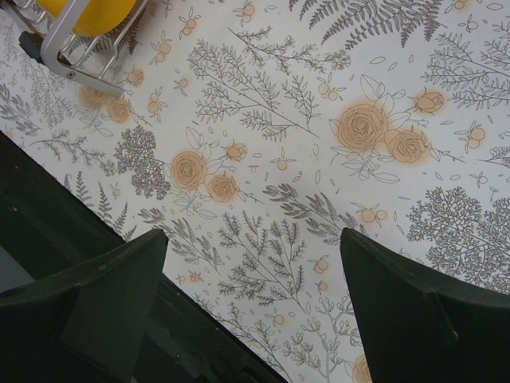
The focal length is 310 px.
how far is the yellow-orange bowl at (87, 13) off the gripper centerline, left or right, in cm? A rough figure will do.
Roughly 14 cm to the left for the yellow-orange bowl at (87, 13).

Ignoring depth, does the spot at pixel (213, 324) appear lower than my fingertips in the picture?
Yes.

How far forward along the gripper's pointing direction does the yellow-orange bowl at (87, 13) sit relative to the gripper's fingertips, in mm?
196 mm in the pointing direction.

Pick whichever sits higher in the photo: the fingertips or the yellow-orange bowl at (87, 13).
In the photo, the yellow-orange bowl at (87, 13) appears higher than the fingertips.

